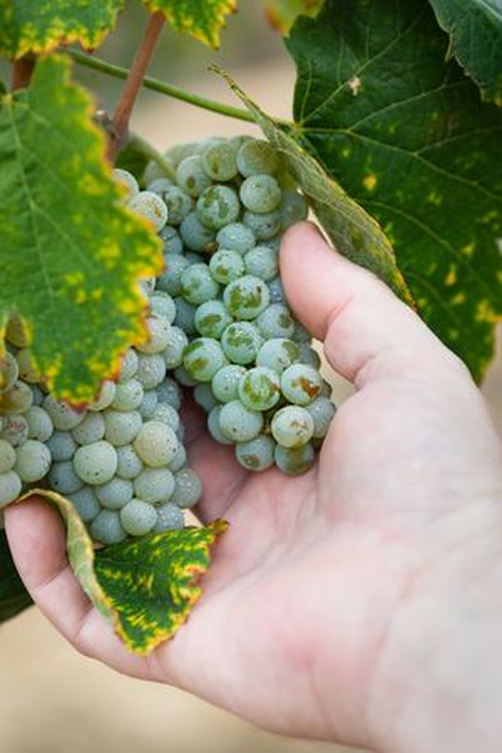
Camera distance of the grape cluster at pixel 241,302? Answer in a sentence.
The grape cluster at pixel 241,302 sits about 644 mm away.
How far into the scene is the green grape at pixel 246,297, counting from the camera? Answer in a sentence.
Its depth is about 644 mm.
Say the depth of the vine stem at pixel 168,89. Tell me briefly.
Estimated at 650 mm.
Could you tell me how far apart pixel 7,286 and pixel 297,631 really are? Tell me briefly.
Roughly 130 mm.
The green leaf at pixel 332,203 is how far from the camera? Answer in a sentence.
It's roughly 625 mm from the lens.
